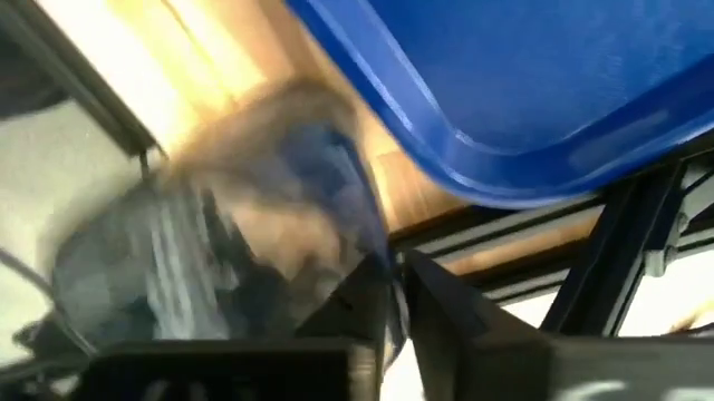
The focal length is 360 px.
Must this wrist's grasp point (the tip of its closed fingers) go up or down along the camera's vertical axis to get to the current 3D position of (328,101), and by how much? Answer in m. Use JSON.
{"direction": "up", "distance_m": 0.065}

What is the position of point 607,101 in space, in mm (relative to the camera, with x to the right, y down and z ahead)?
(115, -47, 169)

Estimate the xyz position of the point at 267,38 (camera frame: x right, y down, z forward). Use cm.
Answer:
(-4.1, -7.1, 15.5)

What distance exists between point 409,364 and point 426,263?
0.772 ft

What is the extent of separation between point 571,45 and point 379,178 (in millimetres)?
106

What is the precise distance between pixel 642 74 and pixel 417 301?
0.519 feet

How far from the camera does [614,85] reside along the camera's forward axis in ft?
0.540

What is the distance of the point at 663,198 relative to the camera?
15.6 cm

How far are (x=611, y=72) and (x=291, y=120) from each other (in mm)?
147

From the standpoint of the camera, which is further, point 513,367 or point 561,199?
point 561,199

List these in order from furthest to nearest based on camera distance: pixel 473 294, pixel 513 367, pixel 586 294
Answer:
pixel 586 294 > pixel 473 294 > pixel 513 367

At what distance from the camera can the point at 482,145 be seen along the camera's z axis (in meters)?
0.183

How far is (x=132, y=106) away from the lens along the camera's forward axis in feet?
0.570

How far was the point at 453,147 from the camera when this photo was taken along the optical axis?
17.5 centimetres

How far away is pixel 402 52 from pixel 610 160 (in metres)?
0.111

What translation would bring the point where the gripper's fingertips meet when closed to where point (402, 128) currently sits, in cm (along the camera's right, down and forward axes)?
(0.6, -4.9, 4.3)

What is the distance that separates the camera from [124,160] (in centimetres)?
19.4

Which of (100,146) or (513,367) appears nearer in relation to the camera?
(513,367)

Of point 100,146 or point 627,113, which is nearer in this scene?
point 627,113

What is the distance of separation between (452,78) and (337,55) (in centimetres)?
5.7

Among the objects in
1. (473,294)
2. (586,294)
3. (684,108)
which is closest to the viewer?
(473,294)

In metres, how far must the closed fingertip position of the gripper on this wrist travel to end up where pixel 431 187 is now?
0.097

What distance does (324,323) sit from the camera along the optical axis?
6.2 cm

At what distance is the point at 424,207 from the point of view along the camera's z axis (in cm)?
20.6

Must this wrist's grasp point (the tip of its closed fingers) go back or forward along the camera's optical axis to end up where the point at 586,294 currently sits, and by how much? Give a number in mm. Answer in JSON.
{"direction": "forward", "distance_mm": 28}

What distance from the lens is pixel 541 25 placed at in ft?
0.491

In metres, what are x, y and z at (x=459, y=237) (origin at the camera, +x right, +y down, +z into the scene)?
(0.053, 0.020, 0.200)
